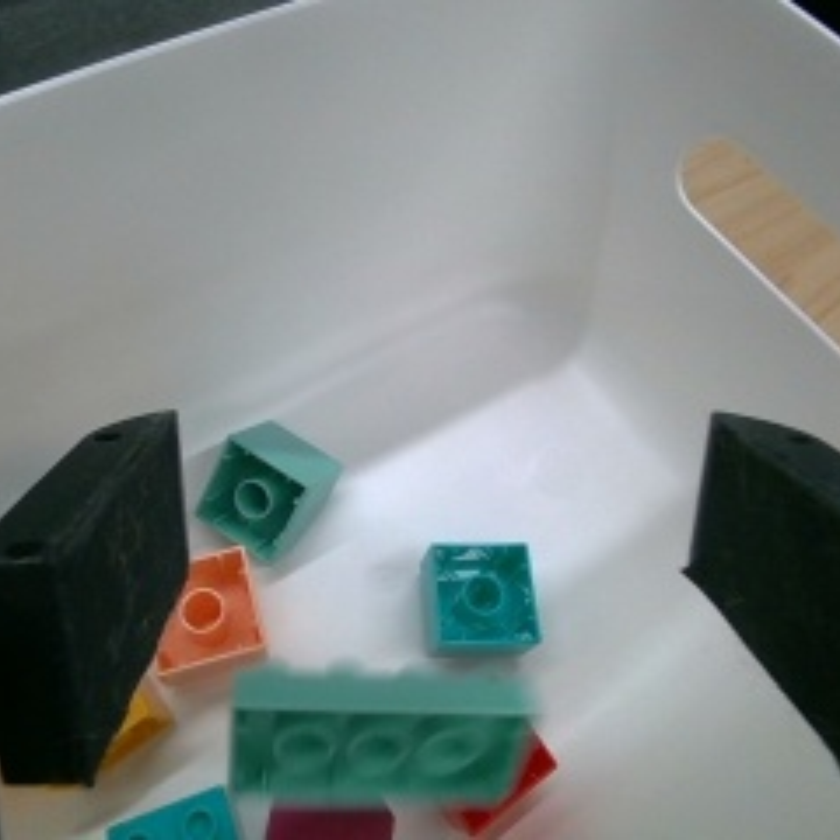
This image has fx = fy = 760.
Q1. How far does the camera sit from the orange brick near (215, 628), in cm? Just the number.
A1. 21.3

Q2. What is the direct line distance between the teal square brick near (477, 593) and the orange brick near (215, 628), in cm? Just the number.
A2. 8.0

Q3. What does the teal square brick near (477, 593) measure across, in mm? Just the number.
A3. 33

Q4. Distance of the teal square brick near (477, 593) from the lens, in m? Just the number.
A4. 0.235

